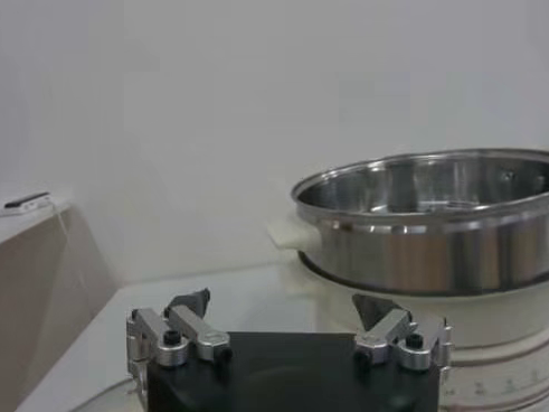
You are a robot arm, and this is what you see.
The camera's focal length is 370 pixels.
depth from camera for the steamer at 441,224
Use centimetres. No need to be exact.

That's 31cm.

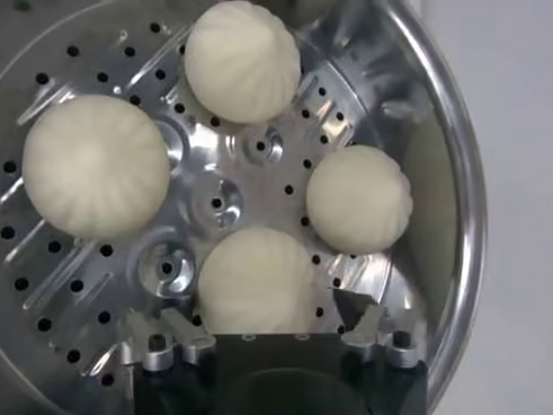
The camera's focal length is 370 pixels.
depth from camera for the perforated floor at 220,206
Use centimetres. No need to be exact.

That's 24cm.

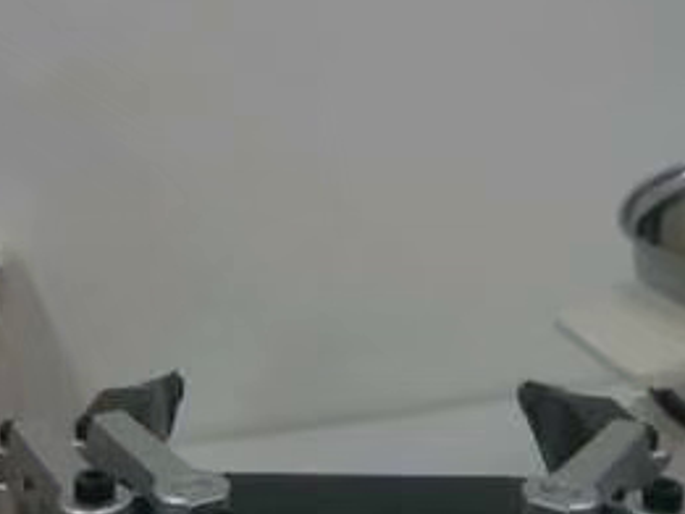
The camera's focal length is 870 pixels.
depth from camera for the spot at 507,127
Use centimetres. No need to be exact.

That's 68cm.

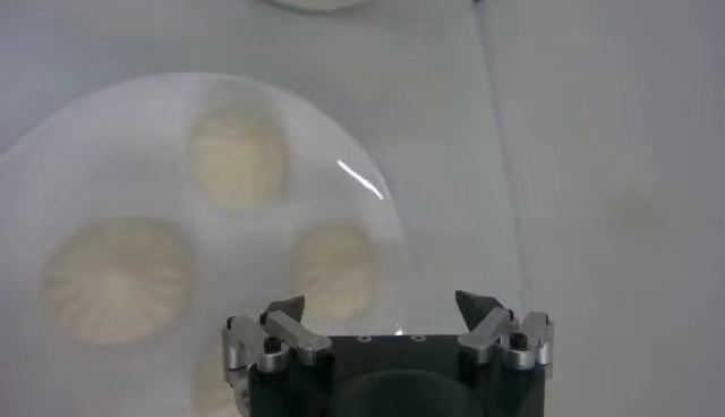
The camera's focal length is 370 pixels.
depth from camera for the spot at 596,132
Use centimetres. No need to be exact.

That's 41cm.

